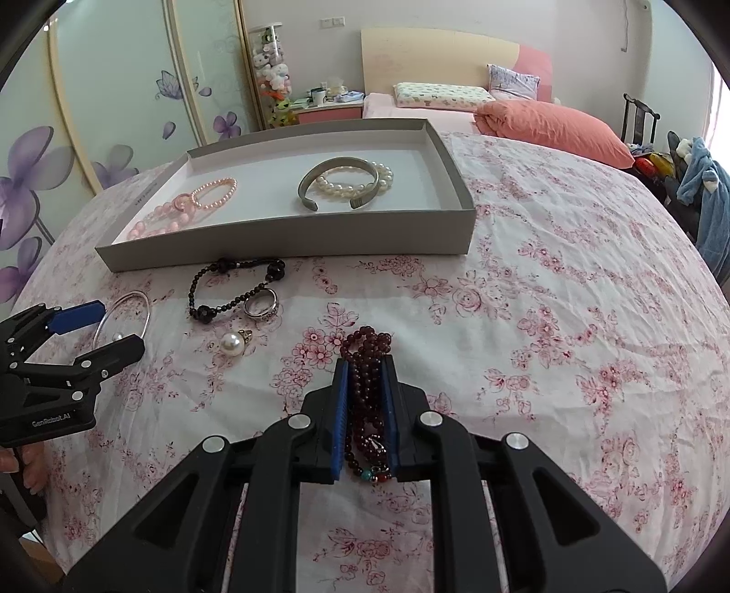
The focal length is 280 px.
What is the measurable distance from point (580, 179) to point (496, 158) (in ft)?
0.40

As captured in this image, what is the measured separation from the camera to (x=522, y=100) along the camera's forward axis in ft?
2.95

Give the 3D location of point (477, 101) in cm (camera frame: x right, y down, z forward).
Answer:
(68.9, -119.8, 132.2)

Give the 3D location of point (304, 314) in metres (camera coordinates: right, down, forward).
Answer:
(-0.033, 0.010, 0.153)

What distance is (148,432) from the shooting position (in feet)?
0.35

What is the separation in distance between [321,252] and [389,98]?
1.93 m

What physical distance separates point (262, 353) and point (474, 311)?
11.5cm

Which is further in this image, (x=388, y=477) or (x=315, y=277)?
(x=315, y=277)

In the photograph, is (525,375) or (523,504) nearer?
(523,504)

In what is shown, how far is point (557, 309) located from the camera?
141 millimetres

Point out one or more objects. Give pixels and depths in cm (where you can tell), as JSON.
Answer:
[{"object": "grey tray", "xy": [292, 236], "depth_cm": 16.5}, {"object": "dark red bead bracelet", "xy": [367, 360]}, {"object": "floral sheet", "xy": [570, 319], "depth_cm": 13.6}, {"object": "wardrobe", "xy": [91, 113]}]

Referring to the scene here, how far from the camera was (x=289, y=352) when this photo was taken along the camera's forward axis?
0.14m

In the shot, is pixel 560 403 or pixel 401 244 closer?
pixel 560 403

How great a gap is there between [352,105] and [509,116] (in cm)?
112.8

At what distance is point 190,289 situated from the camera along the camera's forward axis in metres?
0.17

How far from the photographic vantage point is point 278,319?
152mm

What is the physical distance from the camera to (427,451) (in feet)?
0.21

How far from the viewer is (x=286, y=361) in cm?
13.5
